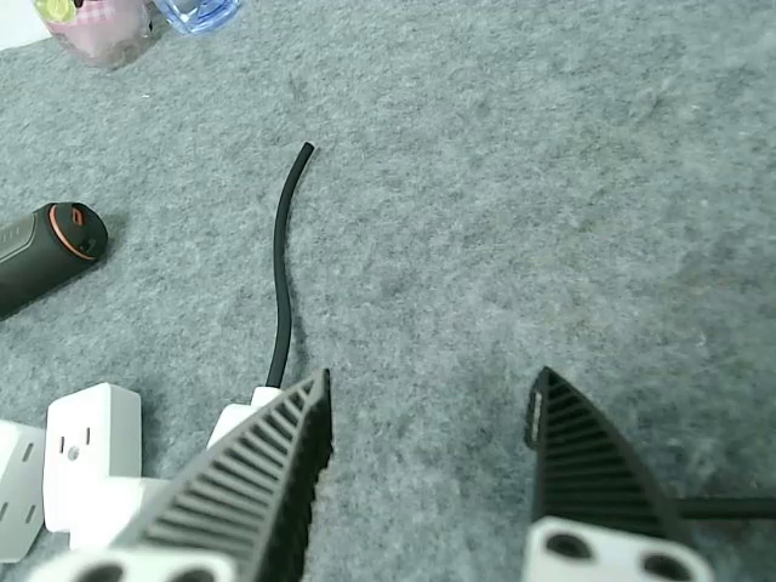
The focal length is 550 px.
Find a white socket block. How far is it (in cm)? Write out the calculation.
Location: (20, 441)
Edge pixels: (22, 424), (22, 557)
Span in the image = 557 - 424 = 133 px
Real span ≈ 5.2 cm
Distance from the camera = focal length × real span / span in the image = 550 × 5.2 / 133 = 21.5 cm
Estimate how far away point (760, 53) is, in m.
0.207
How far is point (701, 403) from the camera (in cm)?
15.7
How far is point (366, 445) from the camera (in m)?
0.186
